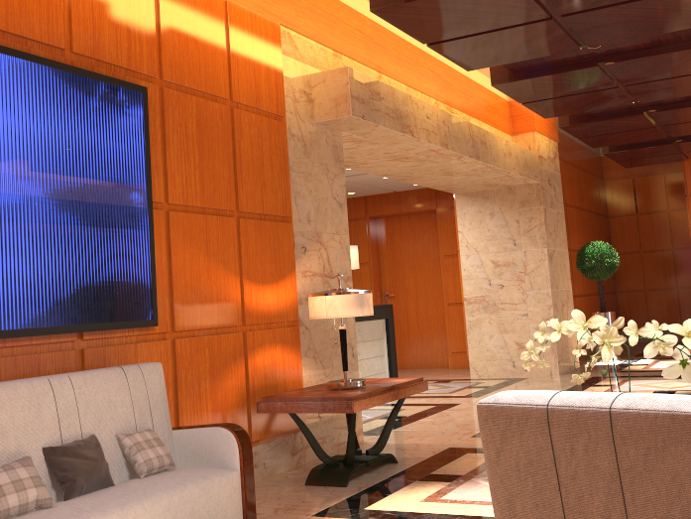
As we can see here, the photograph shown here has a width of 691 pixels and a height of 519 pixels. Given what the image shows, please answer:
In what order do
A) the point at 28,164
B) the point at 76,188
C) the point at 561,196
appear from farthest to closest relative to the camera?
the point at 561,196
the point at 76,188
the point at 28,164

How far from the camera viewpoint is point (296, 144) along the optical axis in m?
7.12

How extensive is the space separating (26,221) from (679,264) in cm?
1643

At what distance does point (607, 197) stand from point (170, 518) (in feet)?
54.1

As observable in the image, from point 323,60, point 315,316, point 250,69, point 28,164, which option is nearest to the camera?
point 28,164

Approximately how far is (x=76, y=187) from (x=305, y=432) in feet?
7.91

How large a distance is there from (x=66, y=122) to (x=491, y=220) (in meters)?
9.19

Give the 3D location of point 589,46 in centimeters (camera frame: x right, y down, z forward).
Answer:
(213, -186, 768)

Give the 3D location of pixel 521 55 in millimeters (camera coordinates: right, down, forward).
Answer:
(1570, -1818, 7803)

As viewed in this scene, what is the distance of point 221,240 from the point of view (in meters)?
5.96

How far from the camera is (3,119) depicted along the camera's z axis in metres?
4.26

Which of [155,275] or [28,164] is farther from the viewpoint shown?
[155,275]

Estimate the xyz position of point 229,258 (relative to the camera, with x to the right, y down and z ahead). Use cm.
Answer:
(-80, -1, 603)

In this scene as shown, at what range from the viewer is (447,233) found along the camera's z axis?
14.8 meters

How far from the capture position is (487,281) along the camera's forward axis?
516 inches

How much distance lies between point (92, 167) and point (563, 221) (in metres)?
10.2

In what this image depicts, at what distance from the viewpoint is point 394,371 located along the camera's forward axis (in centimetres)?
1216

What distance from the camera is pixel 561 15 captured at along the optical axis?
6.80m

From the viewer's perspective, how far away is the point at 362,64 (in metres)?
8.42

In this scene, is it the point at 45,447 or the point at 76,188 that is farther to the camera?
the point at 76,188

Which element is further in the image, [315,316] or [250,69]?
[250,69]

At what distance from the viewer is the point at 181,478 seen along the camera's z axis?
436 cm

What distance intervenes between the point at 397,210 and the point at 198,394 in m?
9.90
